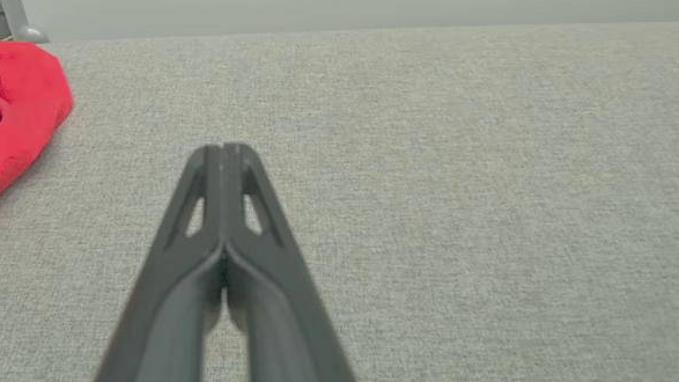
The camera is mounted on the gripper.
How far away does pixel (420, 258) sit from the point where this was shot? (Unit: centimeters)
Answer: Roughly 28.1 cm.
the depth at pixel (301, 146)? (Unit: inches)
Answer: Close to 13.0 in.
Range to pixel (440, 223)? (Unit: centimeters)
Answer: It's roughly 29.7 cm from the lens.
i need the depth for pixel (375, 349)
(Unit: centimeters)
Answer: Pixel (375, 349) sits about 24.8 cm away.
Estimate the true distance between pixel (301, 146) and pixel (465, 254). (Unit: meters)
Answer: Close to 0.105 m.
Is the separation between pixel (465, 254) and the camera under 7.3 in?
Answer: no
